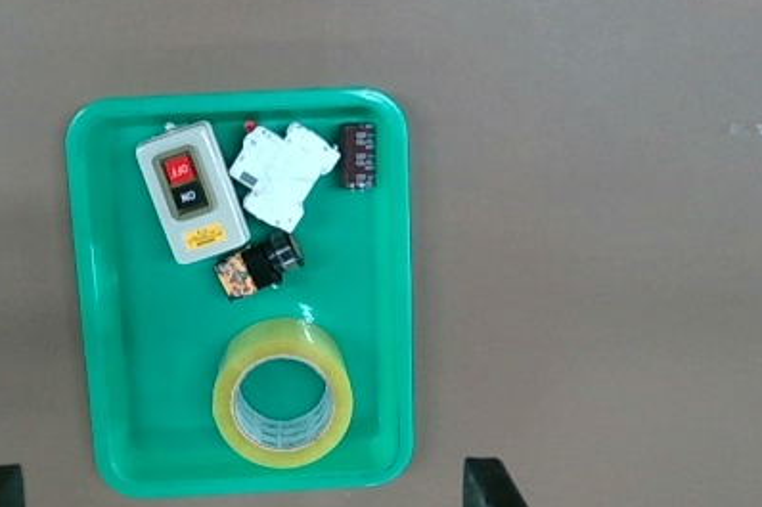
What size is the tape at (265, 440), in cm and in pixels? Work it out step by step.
True size ≈ 11.9 cm
Edges: (282, 318), (282, 467)
Apparent size = 467 − 318 = 149 px
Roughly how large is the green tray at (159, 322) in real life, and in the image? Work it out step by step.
True size ≈ 33.0 cm
Edges: (234, 92), (253, 490)
Apparent size = √((253 − 234)² + (490 − 92)²) = 398 px
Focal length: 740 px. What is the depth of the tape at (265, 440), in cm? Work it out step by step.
Depth = focal length × true size ÷ apparent size = 740 × 11.9 ÷ 149 = 59.1 cm
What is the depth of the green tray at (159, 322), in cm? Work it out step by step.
Depth = focal length × true size ÷ apparent size = 740 × 33.0 ÷ 398 = 61.4 cm
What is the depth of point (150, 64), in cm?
58.5
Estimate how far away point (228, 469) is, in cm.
62.7
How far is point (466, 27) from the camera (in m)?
0.586
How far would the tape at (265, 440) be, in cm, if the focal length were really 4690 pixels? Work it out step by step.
Depth = focal length × true size ÷ apparent size = 4690 × 11.9 ÷ 149 = 374.6 cm
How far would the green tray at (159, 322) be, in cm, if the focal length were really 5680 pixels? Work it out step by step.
Depth = focal length × true size ÷ apparent size = 5680 × 33.0 ÷ 398 = 471.0 cm
